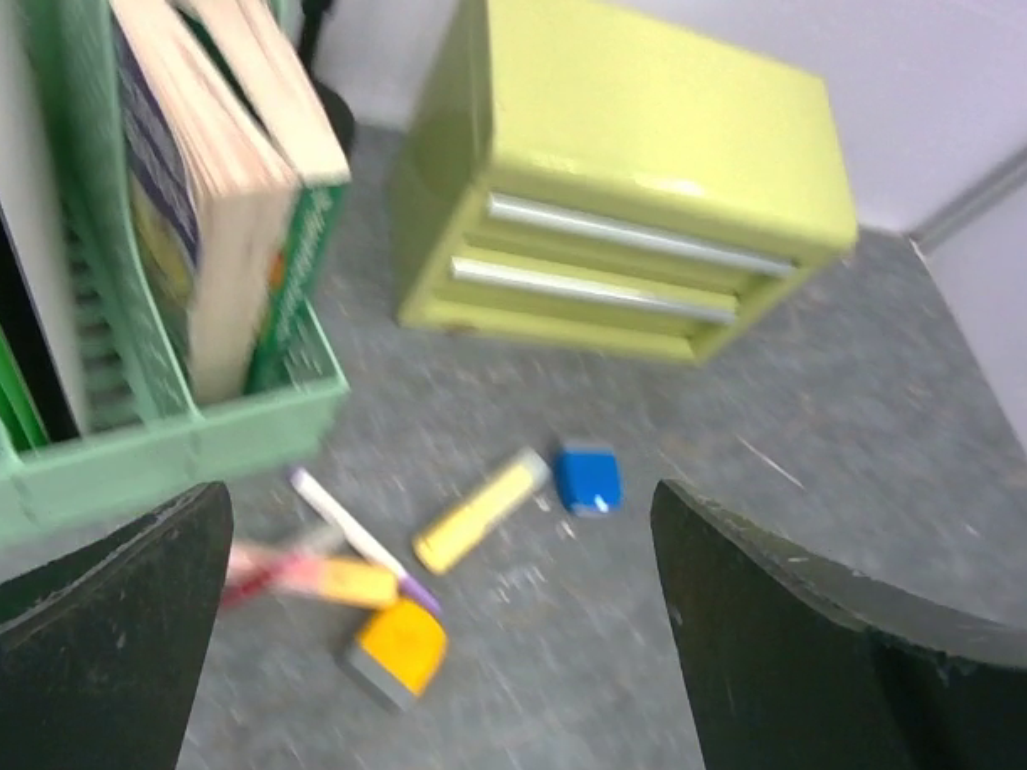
Which object lies further away from the lens, the small orange block at (x=397, y=648) or the small blue block at (x=587, y=478)? The small blue block.
What would you say the width of the small blue block at (x=587, y=478) is (inches)? Approximately 1.9 inches.
the depth at the long yellow marker pen at (x=479, y=508) (inches)? Approximately 18.7 inches.
